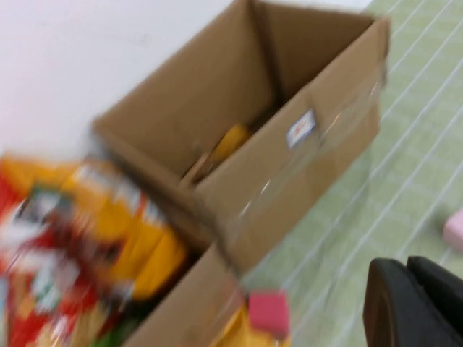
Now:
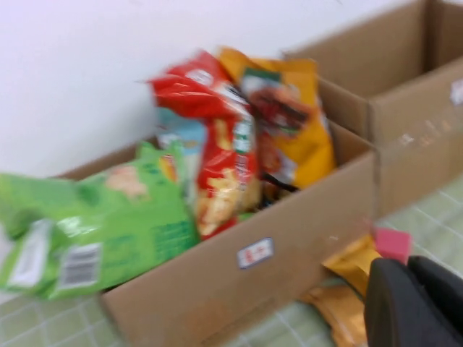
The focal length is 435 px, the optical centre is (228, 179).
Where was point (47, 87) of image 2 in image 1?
out of view
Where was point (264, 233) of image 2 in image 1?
out of view
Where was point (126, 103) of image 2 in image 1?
out of view
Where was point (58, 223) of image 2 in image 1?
out of view
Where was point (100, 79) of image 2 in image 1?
out of view
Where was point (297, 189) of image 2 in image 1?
[141, 303]
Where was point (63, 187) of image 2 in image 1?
out of view
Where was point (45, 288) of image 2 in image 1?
out of view
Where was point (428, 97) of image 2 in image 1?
[263, 155]
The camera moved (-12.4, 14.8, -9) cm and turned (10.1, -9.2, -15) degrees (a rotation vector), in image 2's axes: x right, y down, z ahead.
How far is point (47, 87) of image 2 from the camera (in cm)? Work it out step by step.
In image 1: out of view, so can't triangulate
Estimated depth ≈ 46.7 cm
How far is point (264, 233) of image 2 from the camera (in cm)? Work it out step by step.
In image 1: out of view, so can't triangulate
Estimated depth ≈ 40.4 cm
